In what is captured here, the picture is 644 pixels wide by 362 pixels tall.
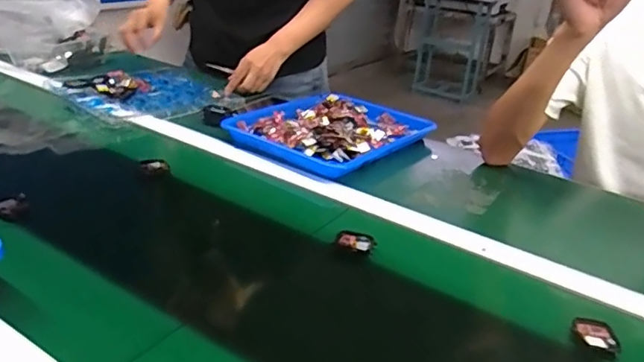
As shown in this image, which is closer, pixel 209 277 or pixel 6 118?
pixel 6 118

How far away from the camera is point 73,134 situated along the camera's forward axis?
1333mm

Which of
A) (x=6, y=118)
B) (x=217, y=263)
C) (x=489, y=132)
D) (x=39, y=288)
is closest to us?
(x=39, y=288)

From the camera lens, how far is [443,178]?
831 mm

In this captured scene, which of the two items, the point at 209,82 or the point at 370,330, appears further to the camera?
the point at 370,330

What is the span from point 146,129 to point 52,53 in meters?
0.384

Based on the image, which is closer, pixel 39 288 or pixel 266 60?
pixel 39 288

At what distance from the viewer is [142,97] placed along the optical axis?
991 mm

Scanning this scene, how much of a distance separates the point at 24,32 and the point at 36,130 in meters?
0.215

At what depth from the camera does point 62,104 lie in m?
1.014

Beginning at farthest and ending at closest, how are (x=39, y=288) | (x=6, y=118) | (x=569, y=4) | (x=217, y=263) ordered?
(x=217, y=263)
(x=6, y=118)
(x=569, y=4)
(x=39, y=288)

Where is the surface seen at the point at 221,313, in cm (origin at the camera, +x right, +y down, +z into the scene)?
(-24.8, 32.9, 136.8)

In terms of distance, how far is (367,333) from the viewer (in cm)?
129.8

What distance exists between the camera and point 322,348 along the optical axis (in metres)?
1.302

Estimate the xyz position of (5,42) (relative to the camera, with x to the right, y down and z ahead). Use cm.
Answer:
(-68.2, -29.9, 119.3)

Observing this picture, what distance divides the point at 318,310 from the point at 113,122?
0.669 metres

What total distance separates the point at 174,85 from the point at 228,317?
59.5 centimetres

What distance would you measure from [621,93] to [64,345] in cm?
81.5

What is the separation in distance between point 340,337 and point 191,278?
398mm

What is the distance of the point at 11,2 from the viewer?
1.156 metres

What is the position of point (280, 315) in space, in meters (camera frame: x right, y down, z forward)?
(-0.099, 0.322, 1.326)

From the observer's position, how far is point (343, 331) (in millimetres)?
1301

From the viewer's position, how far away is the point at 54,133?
1311 millimetres
